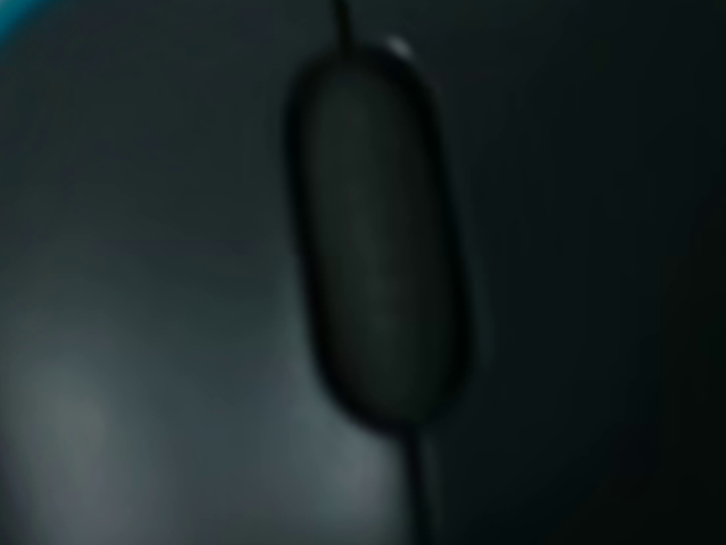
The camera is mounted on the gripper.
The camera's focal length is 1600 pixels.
### From the camera, how far is point 306,82?
Close to 3.8 inches.

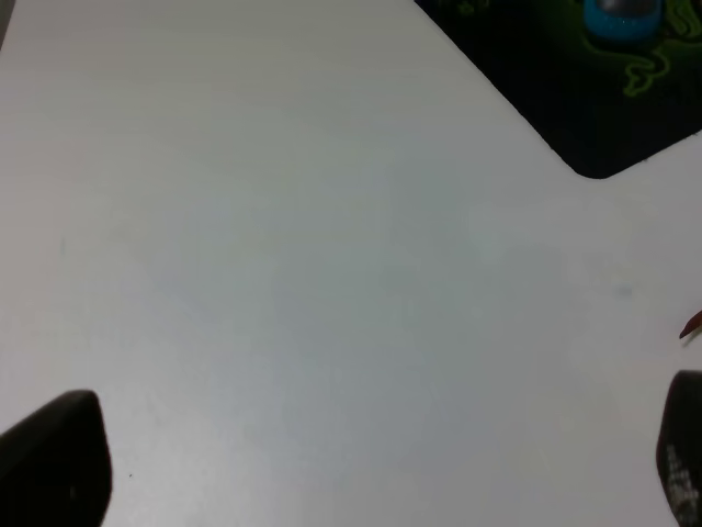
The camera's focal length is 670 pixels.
### From the camera, how far is point 426,92?
Close to 19.4 inches.

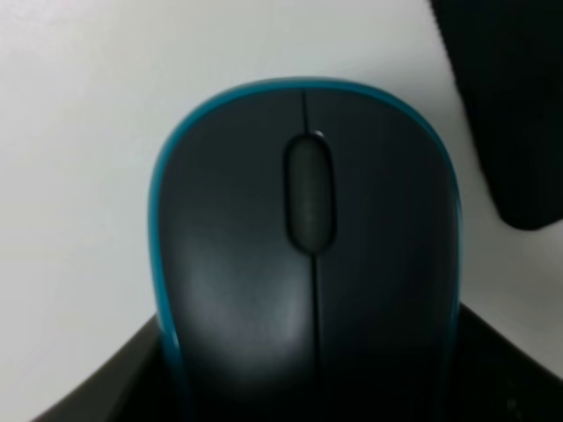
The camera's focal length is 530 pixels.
### From the camera, how far is point 124,294?
Close to 9.3 inches.

